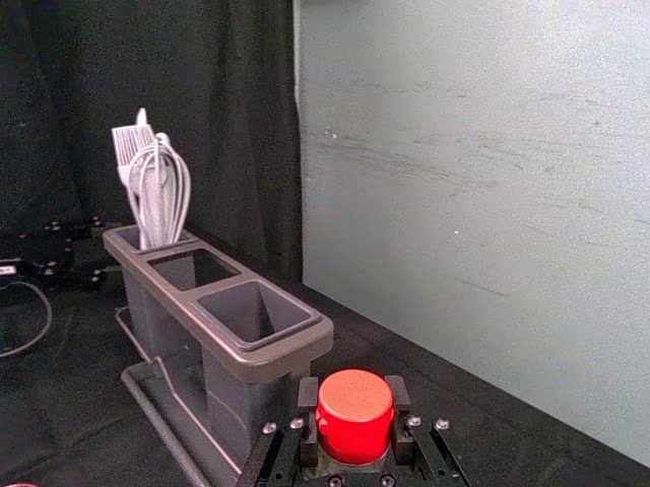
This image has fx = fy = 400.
grip width for the red cap:
27 mm
the red cap z distance from camera:
133 mm
